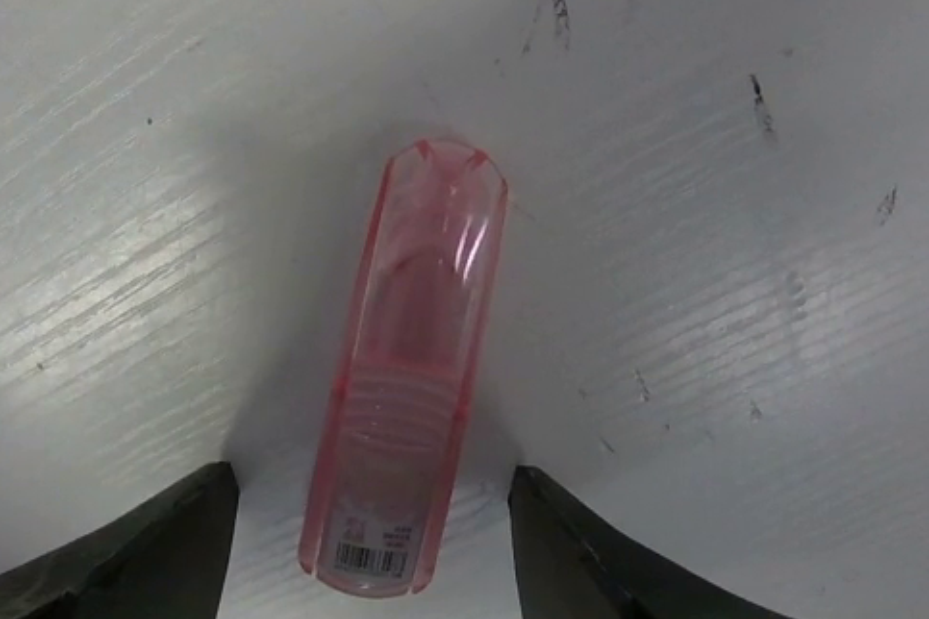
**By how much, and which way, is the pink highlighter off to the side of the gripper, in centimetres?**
0.6 centimetres to the right

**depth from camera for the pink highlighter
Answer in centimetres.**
13.0 centimetres

